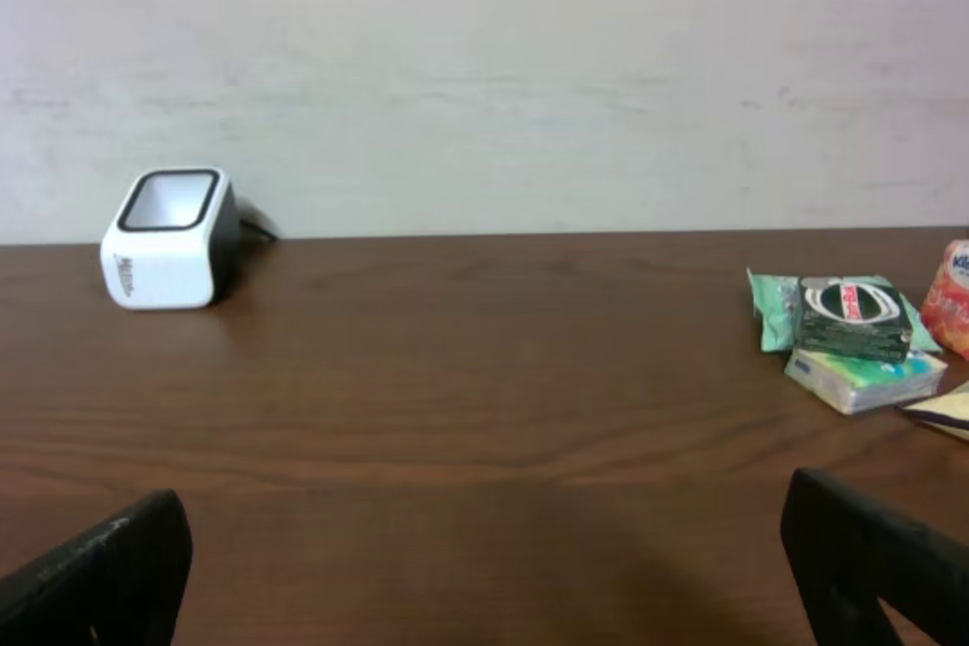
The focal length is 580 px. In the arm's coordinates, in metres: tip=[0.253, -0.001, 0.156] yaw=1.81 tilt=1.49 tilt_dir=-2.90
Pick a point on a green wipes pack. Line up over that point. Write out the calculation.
Green wipes pack: at (774, 288)
Going straight down, the gripper lands: below the picture
Gap right in the picture ≈ 0.229 m
Gap up in the picture ≈ 0.338 m
Picture right, in the arm's axes = (cos(yaw), sin(yaw)) = (cos(1.81), sin(1.81)) = (-0.237, 0.972)
Picture up, in the arm's axes = (-sin(yaw), cos(yaw)) = (-0.972, -0.237)
Move = gap right * picture right + gap up * picture up = 0.229 * (-0.237, 0.972) + 0.338 * (-0.972, -0.237) = (-0.383, 0.142) m
Goal = tip + move = (0.253, -0.001) + (-0.383, 0.142) = (-0.130, 0.141) m
Length of the move = sqrt((-0.383)^2 + 0.142^2) = 0.408 m
Lined up to begin with (within 0.02 m)? 0.408 >= 0.02, so no
